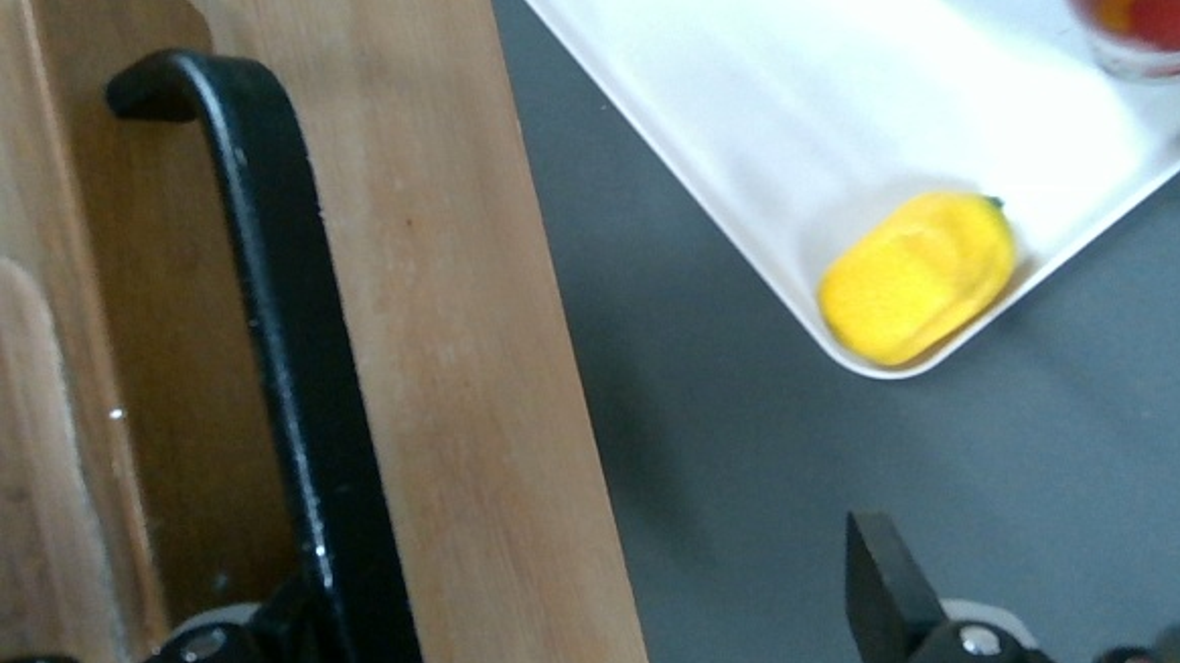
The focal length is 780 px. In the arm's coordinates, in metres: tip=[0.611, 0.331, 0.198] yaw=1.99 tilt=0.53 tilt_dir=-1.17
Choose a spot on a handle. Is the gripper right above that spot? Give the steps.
Handle: pixel (295, 380)
Where the gripper would land: (608, 527)
Error right in the image ~ -0.014 m
Error up in the image ~ 0.041 m
Image right, in the arm's axes = (cos(yaw), sin(yaw)) = (cos(1.99), sin(1.99)) = (-0.407, 0.913)
Image up, in the arm's axes = (-sin(yaw), cos(yaw)) = (-0.913, -0.407)
Move = error right * image right + error up * image up = -0.014 * (-0.407, 0.913) + 0.041 * (-0.913, -0.407) = (-0.032, -0.029) m
New position = tip + move = (0.611, 0.331) + (-0.032, -0.029) = (0.579, 0.302) m
Distance to move = sqrt((-0.032)**2 + (-0.029)**2) = 0.043 m
Lined up (within 0.02 m)? 0.043 >= 0.02, so no
